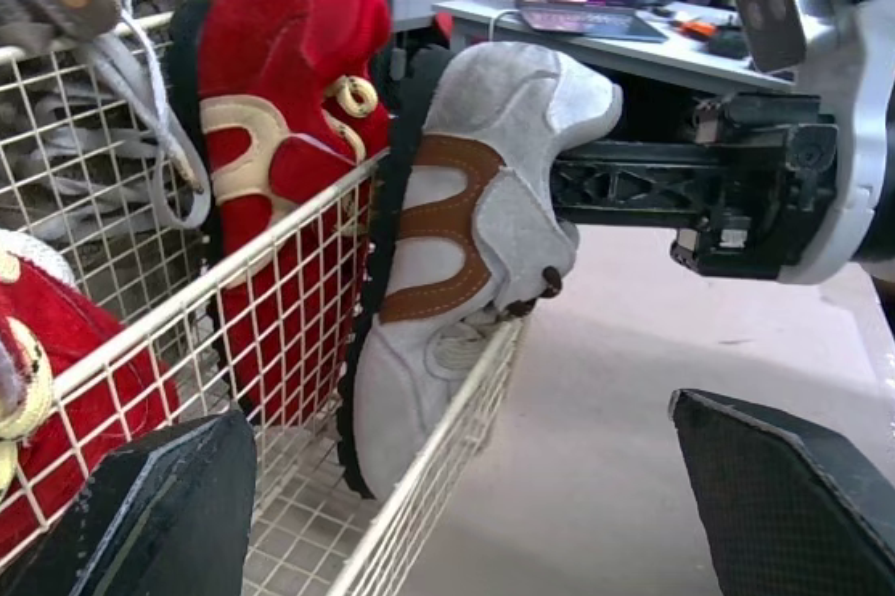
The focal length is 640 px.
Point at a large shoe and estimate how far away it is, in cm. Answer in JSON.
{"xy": [469, 240], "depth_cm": 19.5}
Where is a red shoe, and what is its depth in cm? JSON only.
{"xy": [291, 111], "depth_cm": 20.4}
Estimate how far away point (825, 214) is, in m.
0.195
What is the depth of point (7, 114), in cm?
18.0
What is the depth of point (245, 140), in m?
0.208
